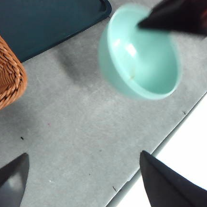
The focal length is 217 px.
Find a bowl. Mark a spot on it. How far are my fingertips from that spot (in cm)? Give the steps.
Where the fingertips would meet: pixel (87, 158), depth ≈ 12.3 cm
Bowl: pixel (141, 58), depth ≈ 34.8 cm
Ahead = object depth - fingertip depth = 34.8 - 12.3 = 22.5 cm
Right of the fingertips ≈ 8.9 cm
Down from the fingertips ≈ -10.6 cm
Distance = √(ahead² + right² + down²) = √(22.5² + 8.9² + (-10.6)²) = 26.4 cm
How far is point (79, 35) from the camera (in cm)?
40.1
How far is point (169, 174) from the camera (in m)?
0.092
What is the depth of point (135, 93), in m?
0.267
